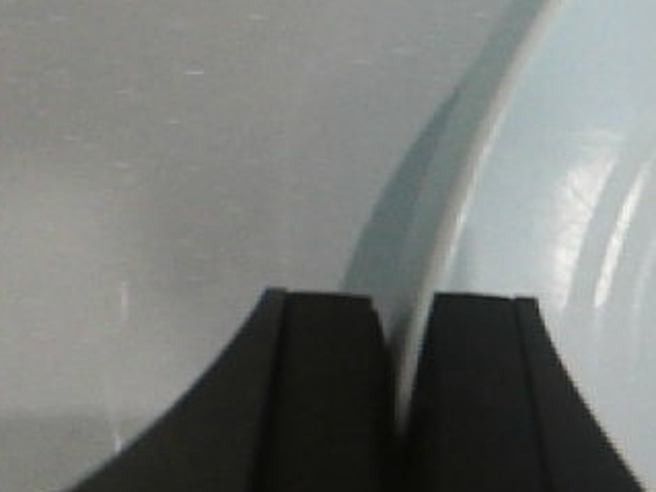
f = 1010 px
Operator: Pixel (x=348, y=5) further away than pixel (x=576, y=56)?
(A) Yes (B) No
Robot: (A) Yes
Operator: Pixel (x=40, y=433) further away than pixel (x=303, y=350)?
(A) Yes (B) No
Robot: (A) Yes
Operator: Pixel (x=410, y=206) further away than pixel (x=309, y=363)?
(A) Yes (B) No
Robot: (A) Yes
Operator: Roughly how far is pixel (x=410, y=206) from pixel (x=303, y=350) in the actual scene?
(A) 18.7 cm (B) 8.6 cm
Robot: (B) 8.6 cm
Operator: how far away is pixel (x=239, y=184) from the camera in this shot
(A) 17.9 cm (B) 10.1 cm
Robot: (A) 17.9 cm
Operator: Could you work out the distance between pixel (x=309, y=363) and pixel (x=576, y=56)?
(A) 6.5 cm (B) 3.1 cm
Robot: (A) 6.5 cm
